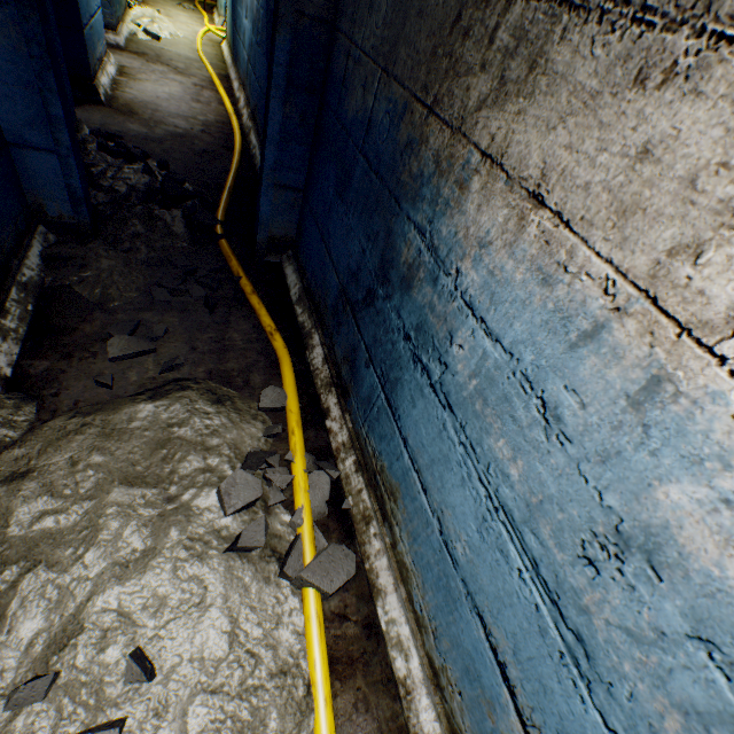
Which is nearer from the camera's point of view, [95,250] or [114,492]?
[114,492]

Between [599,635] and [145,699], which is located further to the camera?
[145,699]

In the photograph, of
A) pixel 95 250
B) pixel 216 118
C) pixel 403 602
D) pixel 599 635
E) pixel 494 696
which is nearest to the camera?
pixel 599 635

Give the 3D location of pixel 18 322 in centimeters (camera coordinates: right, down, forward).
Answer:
(-187, -24, 197)

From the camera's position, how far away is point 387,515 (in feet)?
5.57

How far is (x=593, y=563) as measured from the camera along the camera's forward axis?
803 millimetres

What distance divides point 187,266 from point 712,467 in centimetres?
301

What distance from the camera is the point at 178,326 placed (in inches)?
93.4

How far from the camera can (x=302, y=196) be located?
2803mm

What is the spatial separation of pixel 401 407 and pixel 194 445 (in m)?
1.06

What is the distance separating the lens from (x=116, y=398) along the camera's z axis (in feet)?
6.32

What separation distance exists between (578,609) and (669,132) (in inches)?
38.9

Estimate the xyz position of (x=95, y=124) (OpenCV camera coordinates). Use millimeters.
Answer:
(-2816, -2519, 3811)

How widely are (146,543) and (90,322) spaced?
143 cm

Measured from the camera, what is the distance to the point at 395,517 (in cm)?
163

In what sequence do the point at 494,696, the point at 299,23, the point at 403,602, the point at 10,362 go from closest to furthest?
the point at 494,696 < the point at 403,602 < the point at 10,362 < the point at 299,23

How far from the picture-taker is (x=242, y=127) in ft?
16.3

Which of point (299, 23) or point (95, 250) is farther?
point (95, 250)

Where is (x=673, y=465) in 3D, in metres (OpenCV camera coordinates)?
(0.55, 0.18, 0.66)

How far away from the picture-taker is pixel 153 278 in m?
2.59

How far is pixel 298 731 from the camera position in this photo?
1.27 metres

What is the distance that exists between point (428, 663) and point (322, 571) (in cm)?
53

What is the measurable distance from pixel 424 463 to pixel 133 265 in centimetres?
245
